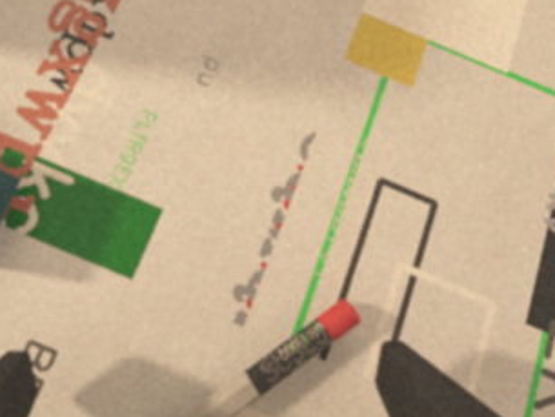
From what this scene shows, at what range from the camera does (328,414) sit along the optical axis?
136mm

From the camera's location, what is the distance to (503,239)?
15.9cm

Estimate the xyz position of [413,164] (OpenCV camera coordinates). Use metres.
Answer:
(0.050, -0.017, 0.155)

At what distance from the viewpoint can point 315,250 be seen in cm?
14.2

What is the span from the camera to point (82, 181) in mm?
126

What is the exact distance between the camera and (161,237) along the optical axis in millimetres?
130

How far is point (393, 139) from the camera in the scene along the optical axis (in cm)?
15.5

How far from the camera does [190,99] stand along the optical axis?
0.454ft

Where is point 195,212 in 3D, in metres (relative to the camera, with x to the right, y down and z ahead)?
(-0.029, 0.001, 0.134)

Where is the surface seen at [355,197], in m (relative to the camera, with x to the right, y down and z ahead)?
(0.027, -0.004, 0.148)

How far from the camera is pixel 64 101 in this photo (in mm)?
128

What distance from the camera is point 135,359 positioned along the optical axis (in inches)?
4.86
